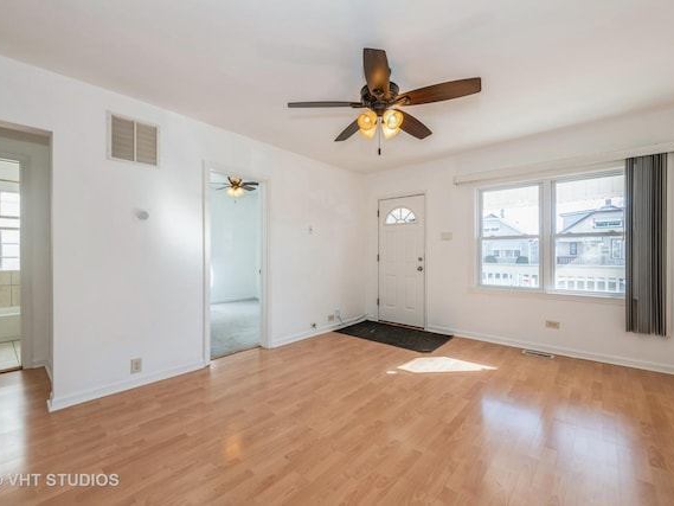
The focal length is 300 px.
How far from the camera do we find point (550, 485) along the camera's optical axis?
5.52ft

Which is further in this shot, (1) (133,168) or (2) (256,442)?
(1) (133,168)

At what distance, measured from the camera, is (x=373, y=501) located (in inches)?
60.9

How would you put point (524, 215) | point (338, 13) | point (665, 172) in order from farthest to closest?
point (524, 215) > point (665, 172) > point (338, 13)

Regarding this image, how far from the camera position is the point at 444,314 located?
183 inches

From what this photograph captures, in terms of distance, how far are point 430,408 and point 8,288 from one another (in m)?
6.34

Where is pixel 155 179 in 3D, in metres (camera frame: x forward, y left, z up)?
(2.92, 1.79, 0.72)

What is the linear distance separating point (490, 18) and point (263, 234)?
312cm

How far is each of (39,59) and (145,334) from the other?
236 cm

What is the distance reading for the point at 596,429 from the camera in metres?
2.21

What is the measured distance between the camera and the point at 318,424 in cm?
223

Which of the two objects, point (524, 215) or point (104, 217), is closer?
point (104, 217)

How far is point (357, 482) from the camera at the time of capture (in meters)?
1.68

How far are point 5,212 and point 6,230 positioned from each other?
28cm

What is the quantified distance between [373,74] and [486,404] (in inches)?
106

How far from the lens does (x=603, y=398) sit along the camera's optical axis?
267 cm

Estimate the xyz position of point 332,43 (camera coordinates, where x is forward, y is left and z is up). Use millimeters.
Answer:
(2039, 36, 1418)

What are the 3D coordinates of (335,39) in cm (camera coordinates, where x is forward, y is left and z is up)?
(201, 1, 142)

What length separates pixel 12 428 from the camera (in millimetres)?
2095

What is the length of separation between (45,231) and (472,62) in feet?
15.0

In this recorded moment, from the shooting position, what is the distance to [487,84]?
2612 millimetres

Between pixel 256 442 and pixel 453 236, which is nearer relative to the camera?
pixel 256 442

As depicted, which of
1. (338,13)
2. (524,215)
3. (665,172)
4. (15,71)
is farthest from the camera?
(524,215)
